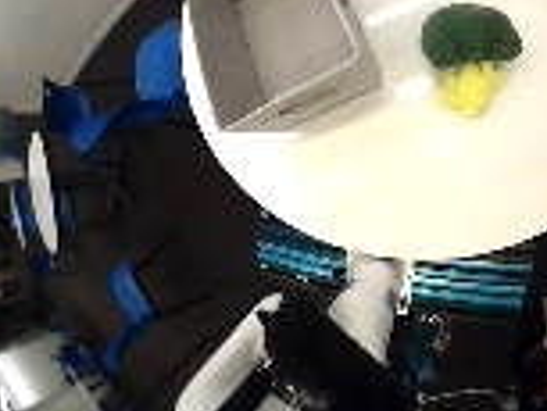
### What is the distance between the camera and the grey rectangular container located at (277, 16) in centimeters? Format: JSON
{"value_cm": 44.9}

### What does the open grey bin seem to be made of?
It seems to be made of plastic.

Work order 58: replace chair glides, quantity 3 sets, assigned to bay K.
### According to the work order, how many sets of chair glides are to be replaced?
The work order calls for 3 sets of chair glides.

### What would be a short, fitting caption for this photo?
Toy-like broccoli and bin on table

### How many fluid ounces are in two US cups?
16 fluid ounces

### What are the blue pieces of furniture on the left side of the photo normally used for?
They are chairs, normally used for sitting on.

